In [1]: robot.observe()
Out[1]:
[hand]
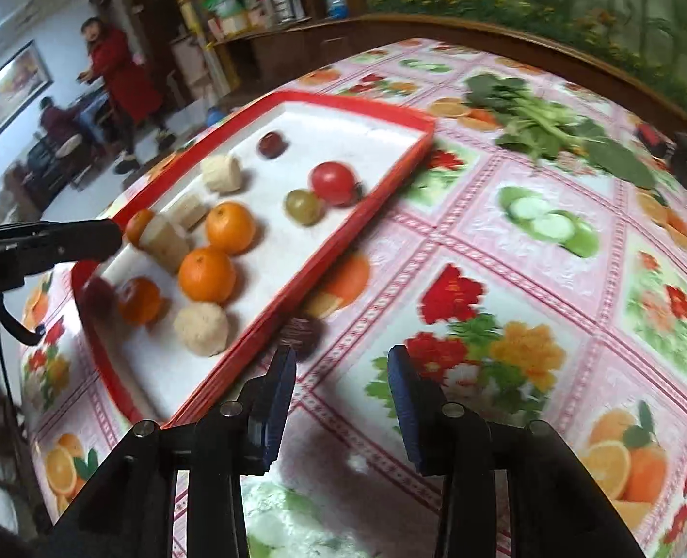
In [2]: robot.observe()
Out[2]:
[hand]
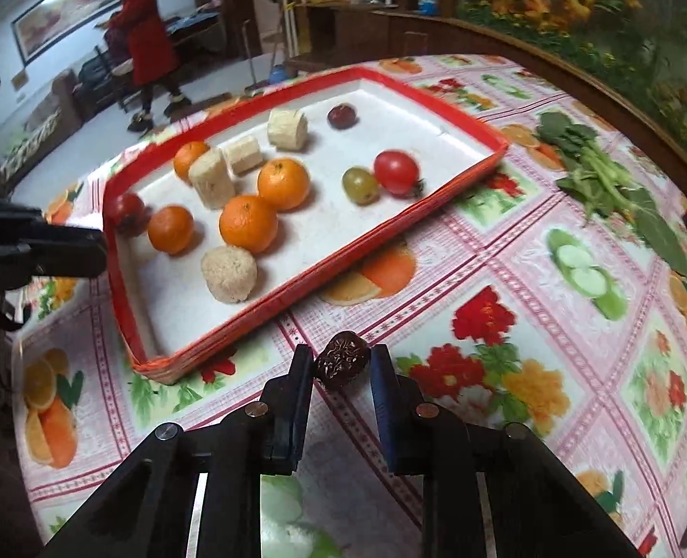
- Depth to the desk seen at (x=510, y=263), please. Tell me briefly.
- Approximately 17 cm.
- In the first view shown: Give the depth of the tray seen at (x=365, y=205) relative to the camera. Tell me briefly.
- It's 17 cm away.
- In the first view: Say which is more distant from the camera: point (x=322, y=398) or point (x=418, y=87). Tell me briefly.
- It's point (x=418, y=87).
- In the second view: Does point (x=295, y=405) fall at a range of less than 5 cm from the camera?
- No.
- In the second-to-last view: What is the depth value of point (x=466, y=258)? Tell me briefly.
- Estimated at 17 cm.
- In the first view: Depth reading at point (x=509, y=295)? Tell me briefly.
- About 15 cm.
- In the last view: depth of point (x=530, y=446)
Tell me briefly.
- The depth is 6 cm.
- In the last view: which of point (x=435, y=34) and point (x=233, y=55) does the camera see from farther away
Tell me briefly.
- Point (x=233, y=55).
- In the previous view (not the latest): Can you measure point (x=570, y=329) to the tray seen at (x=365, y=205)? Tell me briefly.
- Somewhere around 14 cm.
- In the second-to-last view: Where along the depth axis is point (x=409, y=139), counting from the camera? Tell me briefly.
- Estimated at 24 cm.
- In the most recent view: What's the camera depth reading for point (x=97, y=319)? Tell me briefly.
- About 15 cm.
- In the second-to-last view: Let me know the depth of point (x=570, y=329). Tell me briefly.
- I'd say 13 cm.
